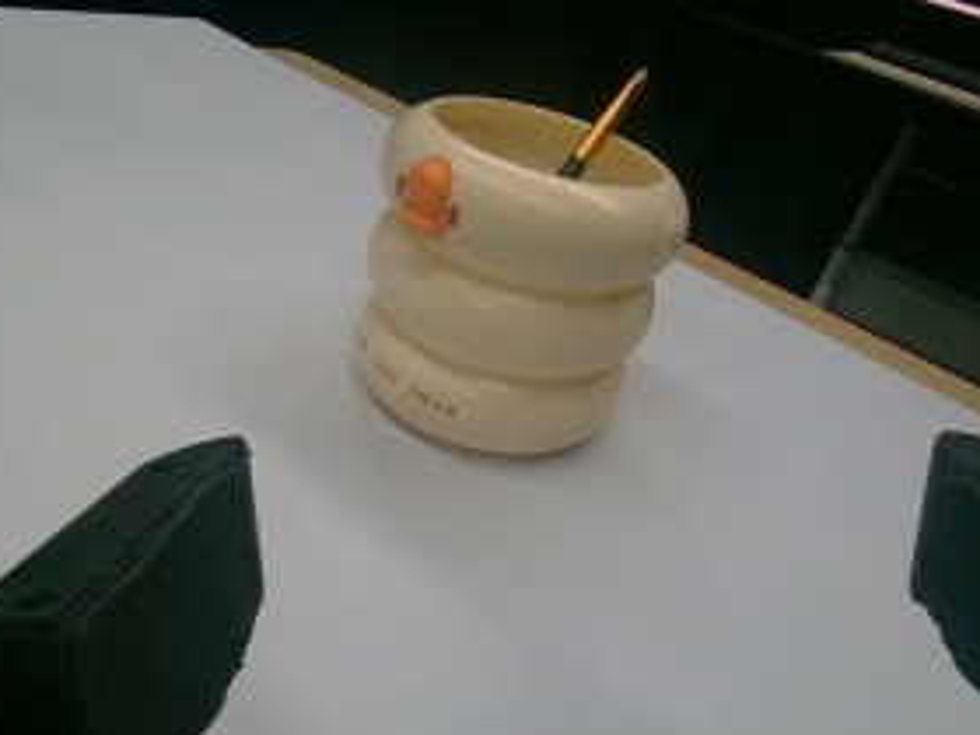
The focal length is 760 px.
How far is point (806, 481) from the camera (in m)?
0.312
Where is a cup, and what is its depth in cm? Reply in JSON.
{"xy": [516, 285], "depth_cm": 22.9}
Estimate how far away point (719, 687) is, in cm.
21.3
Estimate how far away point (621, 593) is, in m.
0.232
